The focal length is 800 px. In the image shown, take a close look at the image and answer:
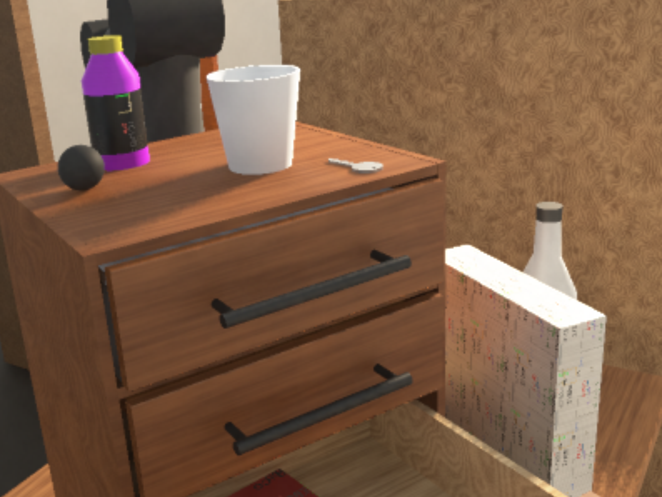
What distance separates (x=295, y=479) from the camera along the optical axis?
809 millimetres

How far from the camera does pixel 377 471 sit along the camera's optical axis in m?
0.820

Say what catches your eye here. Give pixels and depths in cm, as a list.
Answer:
- bottle [114, 105]: 71.5 cm
- box [522, 369]: 80.7 cm
- cup [255, 115]: 67.2 cm

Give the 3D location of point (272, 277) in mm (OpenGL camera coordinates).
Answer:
(-45, -22, -615)

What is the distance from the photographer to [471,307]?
867 millimetres

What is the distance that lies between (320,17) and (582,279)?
606 millimetres

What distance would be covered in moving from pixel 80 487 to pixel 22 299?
188 millimetres

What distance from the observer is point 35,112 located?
87.96 inches

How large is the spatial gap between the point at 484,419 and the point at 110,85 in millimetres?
524

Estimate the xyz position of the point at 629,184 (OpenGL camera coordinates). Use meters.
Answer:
(0.435, 0.094, -1.224)

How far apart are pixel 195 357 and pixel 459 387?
16.40 inches

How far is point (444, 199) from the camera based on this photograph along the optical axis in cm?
71.4

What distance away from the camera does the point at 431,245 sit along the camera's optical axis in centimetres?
70.5

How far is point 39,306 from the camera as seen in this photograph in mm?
695

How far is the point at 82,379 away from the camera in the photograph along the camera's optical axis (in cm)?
62.2
